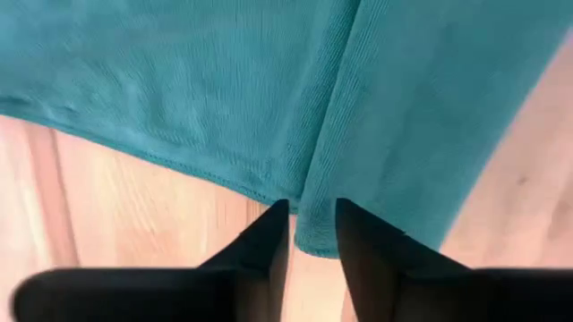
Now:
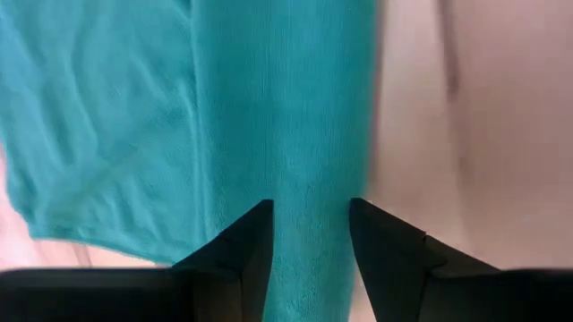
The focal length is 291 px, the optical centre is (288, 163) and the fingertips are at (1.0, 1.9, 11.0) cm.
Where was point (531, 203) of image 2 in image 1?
out of view
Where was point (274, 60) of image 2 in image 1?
out of view
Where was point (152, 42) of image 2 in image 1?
out of view
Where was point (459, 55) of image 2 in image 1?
out of view
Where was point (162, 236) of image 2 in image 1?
[207, 142]
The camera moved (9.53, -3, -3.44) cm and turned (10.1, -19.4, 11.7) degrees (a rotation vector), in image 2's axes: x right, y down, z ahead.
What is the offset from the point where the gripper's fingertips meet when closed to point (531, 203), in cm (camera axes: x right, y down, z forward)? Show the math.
In image 1: out of view, so can't triangulate
Estimated depth ≈ 10.4 cm
Right of the camera = (x − centre x) × depth ÷ focal length = (531 − 288) × 10.4 ÷ 291 = 8.7 cm
Down from the camera = (y − centre y) × depth ÷ focal length = (203 − 163) × 10.4 ÷ 291 = 1.4 cm
From the fingertips = (right, down, depth) − fingertips = (8.7, 1.4, 10.4) − (1.0, 1.9, 11.0) = (7.7, -0.5, -0.6) cm
Would closing now pinch that exact spot? no
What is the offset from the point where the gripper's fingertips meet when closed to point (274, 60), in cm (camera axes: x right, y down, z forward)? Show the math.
In image 1: out of view, so can't triangulate
Estimated depth ≈ 13.1 cm
Right of the camera = (x − centre x) × depth ÷ focal length = (274 − 288) × 13.1 ÷ 291 = -0.6 cm
Down from the camera = (y − centre y) × depth ÷ focal length = (60 − 163) × 13.1 ÷ 291 = -4.6 cm
From the fingertips = (right, down, depth) − fingertips = (-0.6, -4.6, 13.1) − (1.0, 1.9, 11.0) = (-1.6, -6.5, 2.1) cm
Would closing now pinch that exact spot? no
